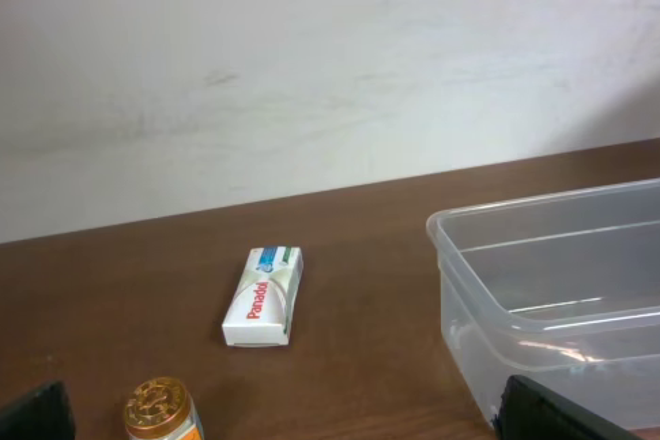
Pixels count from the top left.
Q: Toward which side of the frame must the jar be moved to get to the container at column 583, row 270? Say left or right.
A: right
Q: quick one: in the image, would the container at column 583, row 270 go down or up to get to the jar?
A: down
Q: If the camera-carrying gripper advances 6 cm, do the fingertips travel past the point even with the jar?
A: no
